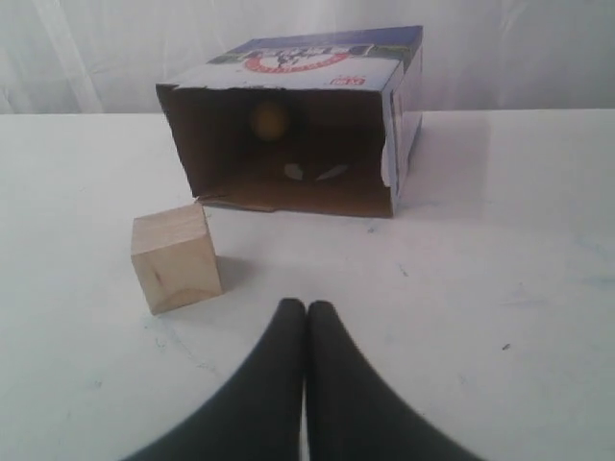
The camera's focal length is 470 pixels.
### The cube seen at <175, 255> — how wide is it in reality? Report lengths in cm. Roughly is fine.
6 centimetres

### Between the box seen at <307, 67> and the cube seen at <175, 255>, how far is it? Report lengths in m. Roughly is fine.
0.24 metres

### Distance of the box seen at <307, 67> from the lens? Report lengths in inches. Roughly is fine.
19 inches

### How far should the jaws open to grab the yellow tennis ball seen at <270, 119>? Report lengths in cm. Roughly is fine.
5 centimetres

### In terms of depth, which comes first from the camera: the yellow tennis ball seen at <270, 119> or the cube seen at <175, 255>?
the cube

